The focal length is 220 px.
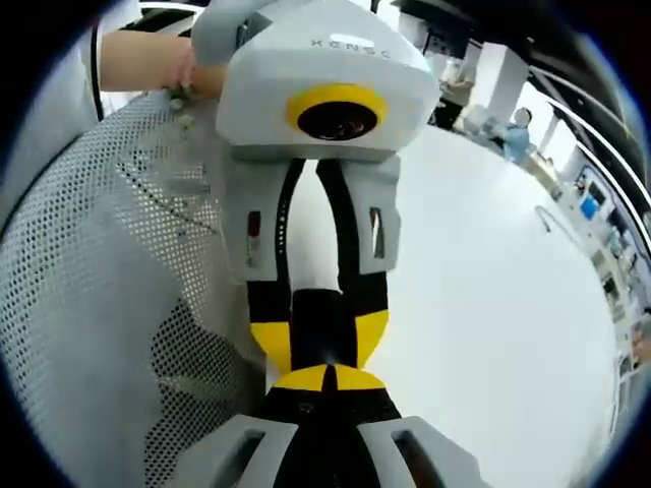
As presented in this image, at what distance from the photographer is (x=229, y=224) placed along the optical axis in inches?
3.54

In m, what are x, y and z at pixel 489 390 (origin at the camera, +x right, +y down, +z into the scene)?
(0.147, 0.117, 0.127)

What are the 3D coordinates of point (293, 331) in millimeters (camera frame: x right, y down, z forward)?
(-20, 41, 120)

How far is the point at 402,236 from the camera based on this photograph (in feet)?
0.72

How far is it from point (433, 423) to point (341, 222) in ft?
0.53

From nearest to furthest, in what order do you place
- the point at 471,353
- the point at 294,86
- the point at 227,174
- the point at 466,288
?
the point at 294,86 < the point at 227,174 < the point at 471,353 < the point at 466,288

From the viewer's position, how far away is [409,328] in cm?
16.0

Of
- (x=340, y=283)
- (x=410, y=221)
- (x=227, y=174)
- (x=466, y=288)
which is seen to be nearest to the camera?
(x=227, y=174)

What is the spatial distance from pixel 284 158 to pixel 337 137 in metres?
0.04

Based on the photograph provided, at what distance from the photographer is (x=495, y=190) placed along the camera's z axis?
357mm

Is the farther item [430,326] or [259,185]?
[430,326]

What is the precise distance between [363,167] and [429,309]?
0.14 metres

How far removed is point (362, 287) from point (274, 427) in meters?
0.08

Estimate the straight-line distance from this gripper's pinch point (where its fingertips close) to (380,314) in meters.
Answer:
0.04

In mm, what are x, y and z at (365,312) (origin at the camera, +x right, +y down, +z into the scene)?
(20, 26, 110)

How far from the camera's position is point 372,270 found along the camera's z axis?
10.6cm

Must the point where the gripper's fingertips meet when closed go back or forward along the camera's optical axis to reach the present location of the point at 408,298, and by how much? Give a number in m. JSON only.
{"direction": "forward", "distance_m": 0.049}

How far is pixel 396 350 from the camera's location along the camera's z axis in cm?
14.8

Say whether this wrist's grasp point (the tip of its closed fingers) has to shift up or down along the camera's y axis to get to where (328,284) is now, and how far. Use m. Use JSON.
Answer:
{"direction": "up", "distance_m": 0.038}

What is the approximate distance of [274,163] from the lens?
86mm

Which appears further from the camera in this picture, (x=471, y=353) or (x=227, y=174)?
(x=471, y=353)

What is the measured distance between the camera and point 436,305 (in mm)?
175

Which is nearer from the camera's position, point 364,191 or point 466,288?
point 364,191

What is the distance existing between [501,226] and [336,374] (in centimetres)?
36.1

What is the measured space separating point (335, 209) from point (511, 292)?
248mm

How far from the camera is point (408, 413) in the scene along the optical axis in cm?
12.0

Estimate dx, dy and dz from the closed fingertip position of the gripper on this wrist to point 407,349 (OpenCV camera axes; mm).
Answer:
(51, 12, 22)
